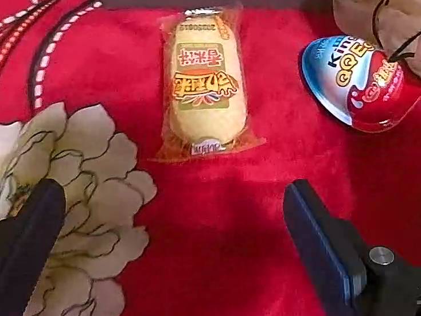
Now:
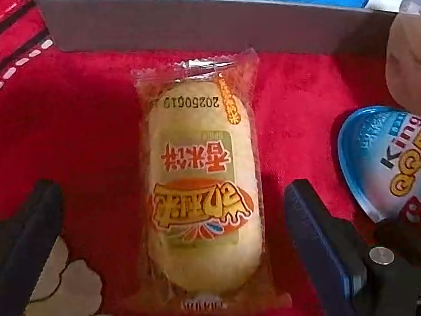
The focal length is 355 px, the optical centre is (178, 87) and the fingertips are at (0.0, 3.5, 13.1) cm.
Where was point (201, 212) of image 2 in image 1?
[204, 88]
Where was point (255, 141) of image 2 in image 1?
[240, 51]
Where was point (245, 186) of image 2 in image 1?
[232, 74]
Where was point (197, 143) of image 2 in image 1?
[201, 49]
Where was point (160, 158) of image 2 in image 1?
[177, 58]
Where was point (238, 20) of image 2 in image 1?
out of view
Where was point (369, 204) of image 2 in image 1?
[325, 100]
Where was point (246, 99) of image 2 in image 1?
[234, 29]
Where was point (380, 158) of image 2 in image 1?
[327, 62]
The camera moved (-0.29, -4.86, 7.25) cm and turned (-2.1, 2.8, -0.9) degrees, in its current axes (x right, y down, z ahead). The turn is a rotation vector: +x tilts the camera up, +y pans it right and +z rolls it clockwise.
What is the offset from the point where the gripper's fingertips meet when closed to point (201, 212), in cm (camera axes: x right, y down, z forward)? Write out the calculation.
In image 1: (204, 88)
Lens distortion: small
Corrected for the turn = (204, 88) rotated by (2.1, -2.8, 0.9) degrees = (187, 75)
Shift in y = 75 - 212 = -137 px
Pixels from centre = 75 - 87 = -12 px
Depth = (focal length * move down - pixels from centre * move ahead) / shift = (355 * (-4.86) - (-12) * 7.25) / (-137) = (-1725.3 - (-87)) / (-137) = -1638.3 / (-137) = 12.0 cm
Right of the camera: about 0.8 cm
Down from the camera: about 4.4 cm
From the fingertips = (right, down, depth) - fingertips = (0.8, 4.4, 12.0) - (0.0, 3.5, 13.1) = (0.8, 0.9, -1.1) cm
Would closing now pinch that exact spot? yes
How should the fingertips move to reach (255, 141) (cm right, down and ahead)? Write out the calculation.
In image 1: (240, 51)
Lens distortion: small
Corrected for the turn = (240, 51) rotated by (2.1, -2.8, 0.9) degrees = (223, 39)
Shift in y = 39 - 141 = -102 px
Pixels from centre = 39 - 87 = -48 px
Depth = (focal length * move down - pixels from centre * move ahead) / shift = (355 * (-4.86) - (-48) * 7.25) / (-102) = (-1725.3 - (-348)) / (-102) = -1377.3 / (-102) = 13.5 cm
Right of the camera = (x - centre x) * depth / focal length = (255 - 178) * 13.5 / 355 = 2.9 cm
Down from the camera = (y - centre y) * depth / focal length = (141 - 87) * 13.5 / 355 = 2.1 cm
From the fingertips = (right, down, depth) - fingertips = (2.9, 2.1, 13.5) - (0.0, 3.5, 13.1) = (2.9, -1.4, 0.4) cm
Would closing now pinch that exact spot? maybe
